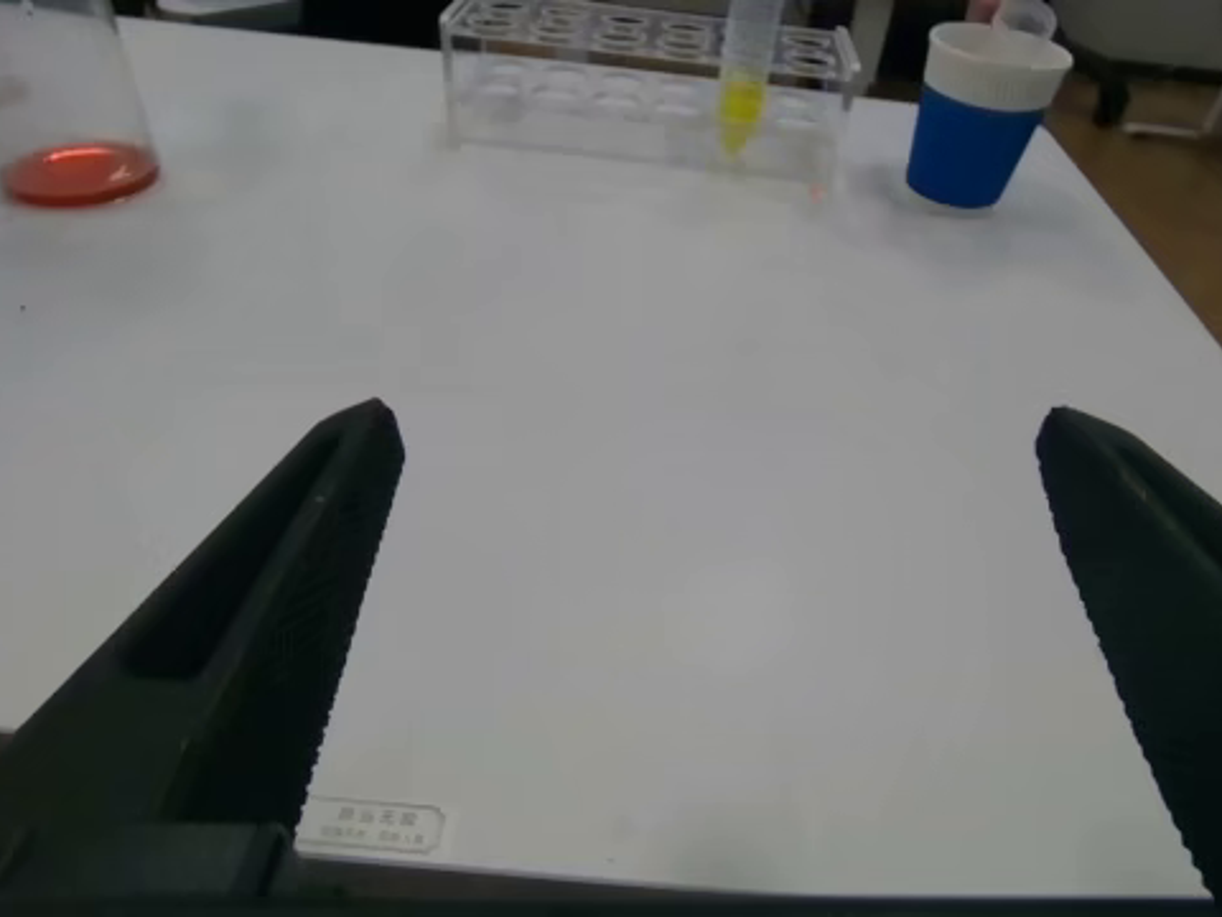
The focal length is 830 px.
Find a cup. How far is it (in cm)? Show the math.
Position in the image: (996, 67)
Edge pixels: (921, 103), (1034, 131)
Span in pixels = √((1034 - 921)² + (131 - 103)²) = 116 px
Real span ≈ 6.4 cm
Depth = focal length · real span / span in pixels = 830 · 6.4 / 116 = 45.8 cm
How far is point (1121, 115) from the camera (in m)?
2.714
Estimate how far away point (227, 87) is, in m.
0.543
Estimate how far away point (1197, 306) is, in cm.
191.8
